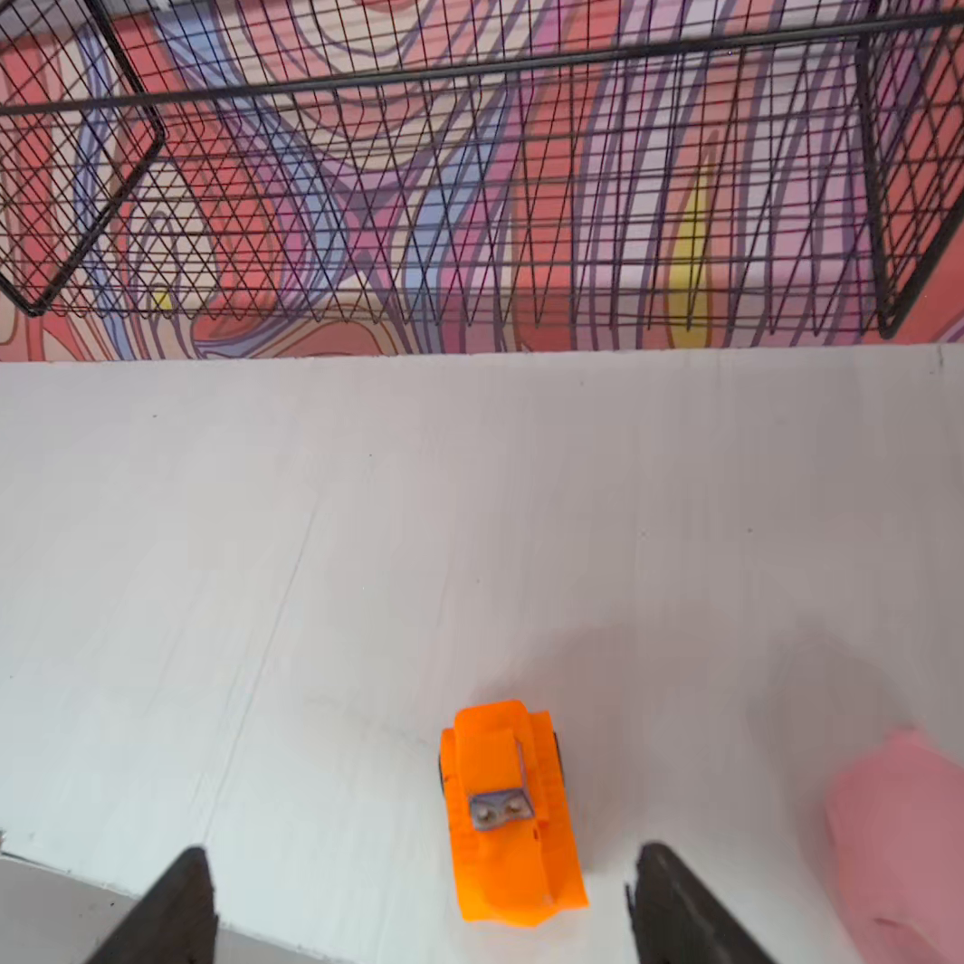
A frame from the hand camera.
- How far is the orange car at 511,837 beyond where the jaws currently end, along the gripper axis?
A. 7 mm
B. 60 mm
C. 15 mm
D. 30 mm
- D.
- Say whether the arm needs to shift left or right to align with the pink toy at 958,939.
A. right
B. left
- A.
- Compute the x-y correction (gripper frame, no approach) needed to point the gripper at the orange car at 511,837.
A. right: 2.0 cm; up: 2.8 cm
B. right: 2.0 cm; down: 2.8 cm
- B.
